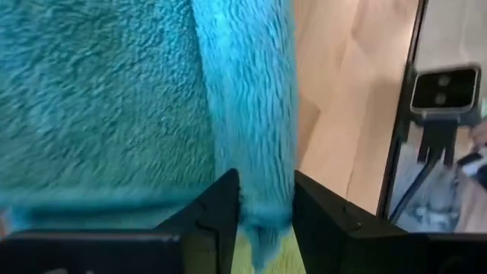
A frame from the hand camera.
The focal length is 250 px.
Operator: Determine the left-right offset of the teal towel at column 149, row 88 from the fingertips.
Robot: left: 49mm
